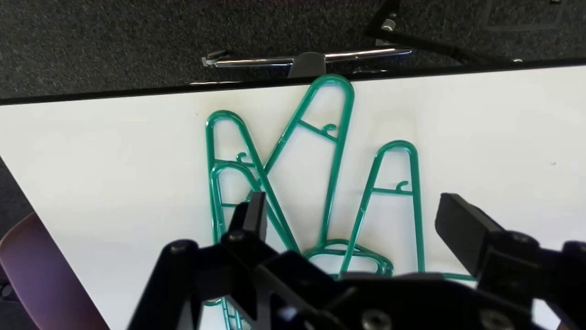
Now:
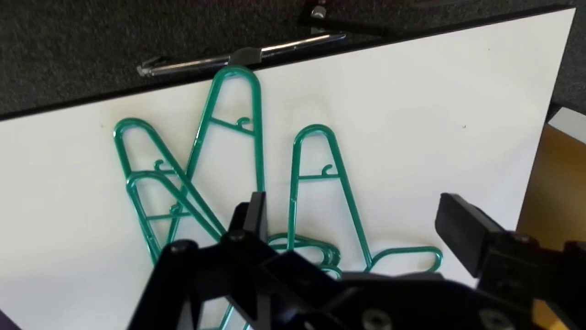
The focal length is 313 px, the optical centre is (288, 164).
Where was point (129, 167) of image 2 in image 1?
[213, 155]
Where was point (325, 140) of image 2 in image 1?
[407, 157]
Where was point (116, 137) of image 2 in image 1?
[208, 126]
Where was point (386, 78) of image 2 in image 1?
[482, 104]
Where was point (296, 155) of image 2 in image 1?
[375, 167]
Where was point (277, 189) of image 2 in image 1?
[347, 197]
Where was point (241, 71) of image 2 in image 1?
[339, 80]
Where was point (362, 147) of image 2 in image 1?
[441, 169]
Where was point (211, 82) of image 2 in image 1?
[308, 87]
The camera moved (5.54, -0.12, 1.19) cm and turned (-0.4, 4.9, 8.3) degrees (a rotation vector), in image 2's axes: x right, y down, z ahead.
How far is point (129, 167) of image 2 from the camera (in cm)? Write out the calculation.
In image 1: (213, 155)
Lens distortion: small
Corrected for the turn = (213, 155) rotated by (0.4, -4.9, -8.3) degrees = (183, 166)
Disparity in x = 183 - 129 = 54 px
Pixels from centre = 183 - 288 = -105 px
Depth = (focal length * move right - pixels from centre * move ahead) / disparity = (313 * 5.54 - (-105) * 1.19) / 54 = (1734.02 - (-124.95)) / 54 = 1858.97 / 54 = 34.4 cm
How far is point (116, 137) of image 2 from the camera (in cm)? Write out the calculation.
In image 1: (208, 126)
Lens distortion: small
Corrected for the turn = (208, 126) rotated by (0.4, -4.9, -8.3) degrees = (174, 137)
Disparity in x = 174 - 116 = 58 px
Pixels from centre = 174 - 288 = -114 px
Depth = (focal length * move right - pixels from centre * move ahead) / disparity = (313 * 5.54 - (-114) * 1.19) / 58 = (1734.02 - (-135.66)) / 58 = 1869.68 / 58 = 32.2 cm
